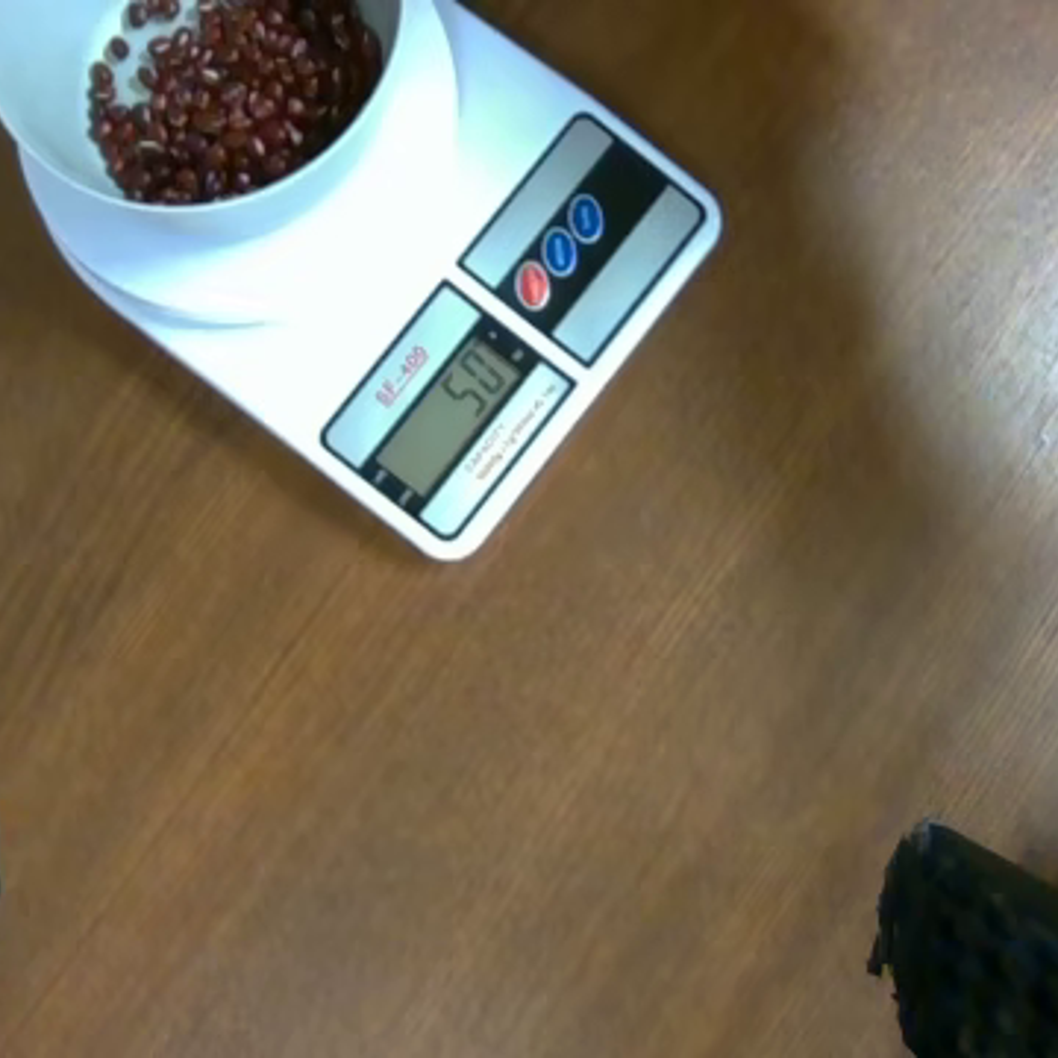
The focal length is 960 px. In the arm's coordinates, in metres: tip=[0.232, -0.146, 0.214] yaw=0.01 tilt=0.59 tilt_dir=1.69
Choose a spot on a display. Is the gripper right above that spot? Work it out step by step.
Display: at (474, 383)
Spot straight below the gripper: (498, 721)
Gap right in the image ≈ -0.008 m
Gap up in the image ≈ 0.110 m
Image right, in the arm's axes = (cos(yaw), sin(yaw)) = (cos(0.01), sin(0.01)) = (1.000, 0.010)
Image up, in the arm's axes = (-sin(yaw), cos(yaw)) = (-0.010, 1.000)
Move = gap right * image right + gap up * image up = -0.008 * (1.000, 0.010) + 0.110 * (-0.010, 1.000) = (-0.009, 0.110) m
New position = tip + move = (0.232, -0.146) + (-0.009, 0.110) = (0.223, -0.036) m
Length of the move = sqrt((-0.009)^2 + 0.110^2) = 0.110 m
Lined up (within 0.02 m)? 0.110 >= 0.02, so no
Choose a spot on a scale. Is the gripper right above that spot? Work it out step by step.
Scale: at (462, 289)
Spot straight below the gripper: (498, 721)
Gap right in the image ≈ -0.013 m
Gap up in the image ≈ 0.141 m
Image right, in the arm's axes = (cos(yaw), sin(yaw)) = (cos(0.01), sin(0.01)) = (1.000, 0.010)
Image up, in the arm's axes = (-sin(yaw), cos(yaw)) = (-0.010, 1.000)
Move = gap right * image right + gap up * image up = -0.013 * (1.000, 0.010) + 0.141 * (-0.010, 1.000) = (-0.014, 0.141) m
New position = tip + move = (0.232, -0.146) + (-0.014, 0.141) = (0.218, -0.005) m
Length of the move = sqrt((-0.014)^2 + 0.141^2) = 0.142 m
Lined up (within 0.02 m)? 0.142 >= 0.02, so no
